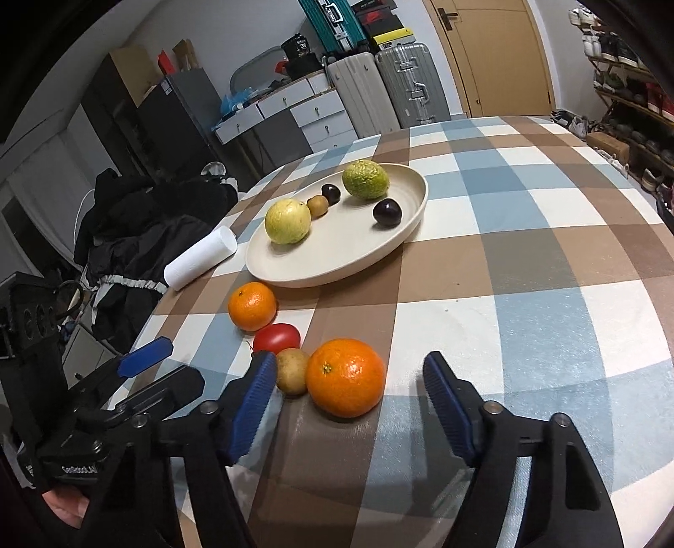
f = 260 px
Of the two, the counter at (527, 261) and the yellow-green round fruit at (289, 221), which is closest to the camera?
The counter
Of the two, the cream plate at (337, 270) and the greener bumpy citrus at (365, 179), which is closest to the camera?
The cream plate
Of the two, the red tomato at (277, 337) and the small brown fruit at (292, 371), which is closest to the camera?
The small brown fruit
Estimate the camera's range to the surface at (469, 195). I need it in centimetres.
About 22.4 centimetres
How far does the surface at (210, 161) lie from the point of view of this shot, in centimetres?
About 168.0 centimetres
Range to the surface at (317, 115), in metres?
About 1.438 metres
